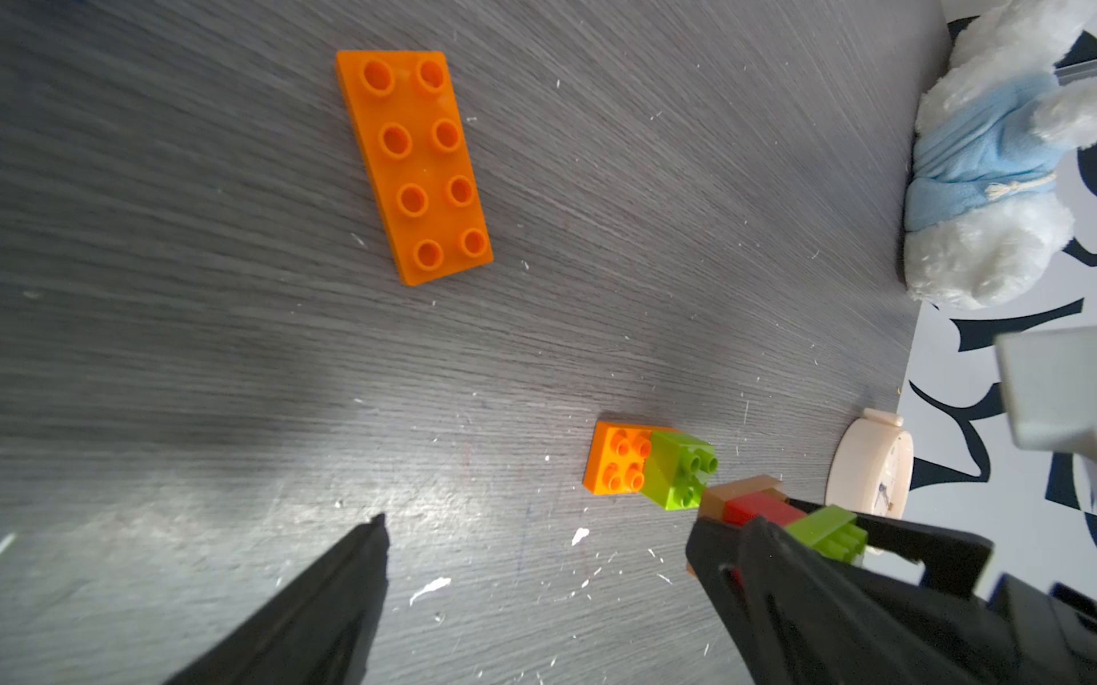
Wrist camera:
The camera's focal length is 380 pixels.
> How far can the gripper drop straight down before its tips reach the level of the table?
about 69 mm
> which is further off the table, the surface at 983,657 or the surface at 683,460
the surface at 983,657
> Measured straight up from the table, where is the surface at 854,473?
about 21 mm
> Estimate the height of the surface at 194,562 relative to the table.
about 0 mm
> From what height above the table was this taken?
about 138 mm
